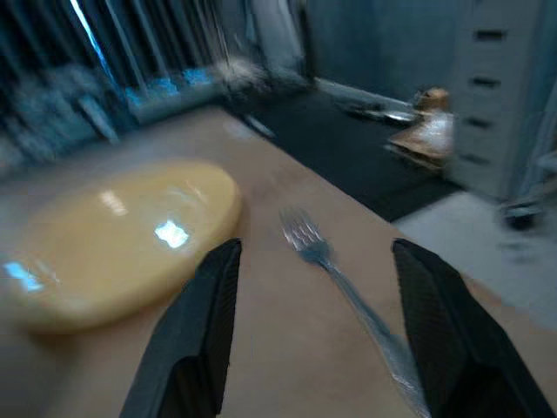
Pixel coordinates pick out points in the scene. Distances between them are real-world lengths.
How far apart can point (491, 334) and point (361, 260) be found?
148mm

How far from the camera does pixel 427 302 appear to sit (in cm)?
8.2

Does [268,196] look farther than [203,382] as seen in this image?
Yes

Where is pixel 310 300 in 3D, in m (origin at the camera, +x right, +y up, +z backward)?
(0.018, -0.053, -0.201)

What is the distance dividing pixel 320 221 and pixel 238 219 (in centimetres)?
6.6

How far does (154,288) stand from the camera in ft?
0.78

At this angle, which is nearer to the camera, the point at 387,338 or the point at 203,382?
the point at 203,382

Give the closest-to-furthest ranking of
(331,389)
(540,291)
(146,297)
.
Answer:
(331,389) < (146,297) < (540,291)

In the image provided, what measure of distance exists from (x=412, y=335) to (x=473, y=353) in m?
0.02

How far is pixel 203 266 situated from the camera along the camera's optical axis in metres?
0.09

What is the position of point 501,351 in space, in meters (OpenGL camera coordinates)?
(0.043, -0.028, -0.069)

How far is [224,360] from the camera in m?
0.08

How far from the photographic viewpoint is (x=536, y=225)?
1141mm

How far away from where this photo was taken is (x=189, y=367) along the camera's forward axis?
64mm

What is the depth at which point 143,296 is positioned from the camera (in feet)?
0.77

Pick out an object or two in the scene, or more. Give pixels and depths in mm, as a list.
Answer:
- fork (344,282): 206 mm

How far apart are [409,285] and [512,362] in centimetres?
2.8

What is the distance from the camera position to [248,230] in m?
0.27
